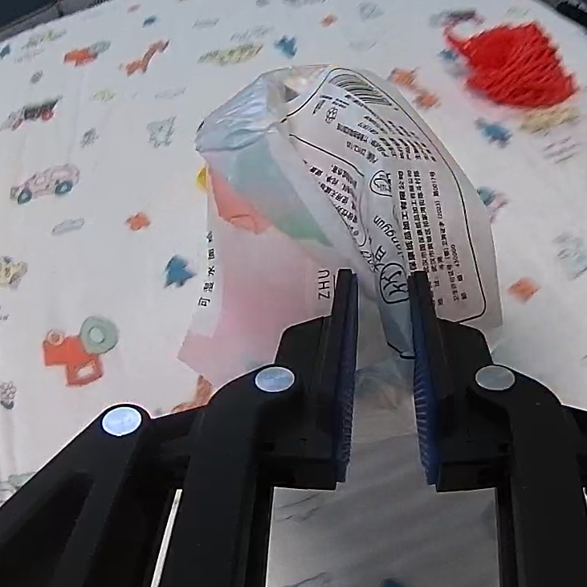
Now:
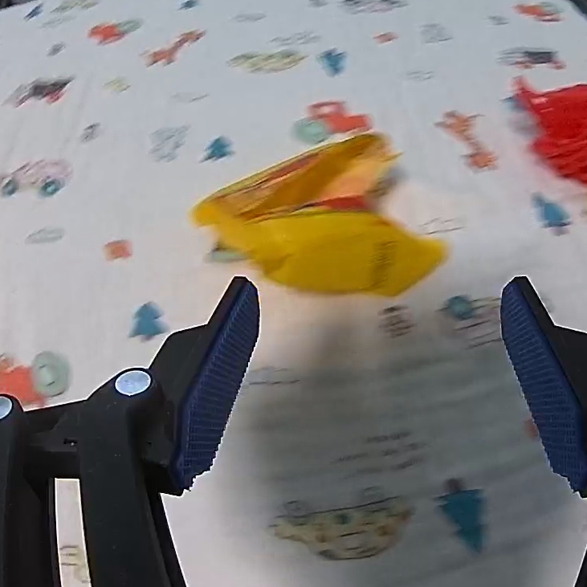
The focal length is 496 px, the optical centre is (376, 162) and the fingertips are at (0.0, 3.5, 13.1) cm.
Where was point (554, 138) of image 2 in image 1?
[484, 72]
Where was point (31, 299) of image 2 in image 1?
[67, 280]
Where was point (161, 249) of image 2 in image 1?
[176, 213]
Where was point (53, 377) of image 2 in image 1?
[102, 336]
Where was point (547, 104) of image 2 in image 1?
[473, 47]
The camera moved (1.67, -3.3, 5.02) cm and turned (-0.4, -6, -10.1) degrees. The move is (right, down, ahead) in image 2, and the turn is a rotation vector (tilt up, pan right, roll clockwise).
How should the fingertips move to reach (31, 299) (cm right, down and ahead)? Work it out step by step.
In image 1: (67, 280)
Lens distortion: too large to triangulate
Estimated depth ≈ 19.1 cm
Right of the camera ≈ -16.7 cm
Down from the camera ≈ 6.6 cm
Offset = (right, down, depth) - fingertips = (-16.7, 6.6, 19.1) - (0.0, 3.5, 13.1) = (-16.7, 3.1, 6.0) cm
Between the fingers? no
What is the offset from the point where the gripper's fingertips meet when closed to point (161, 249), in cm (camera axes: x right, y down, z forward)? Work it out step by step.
In image 1: (176, 213)
Lens distortion: too large to triangulate
Estimated depth ≈ 22.1 cm
Right of the camera ≈ -10.4 cm
Down from the camera ≈ 4.2 cm
Offset = (right, down, depth) - fingertips = (-10.4, 4.2, 22.1) - (0.0, 3.5, 13.1) = (-10.4, 0.7, 9.0) cm
Between the fingers? no
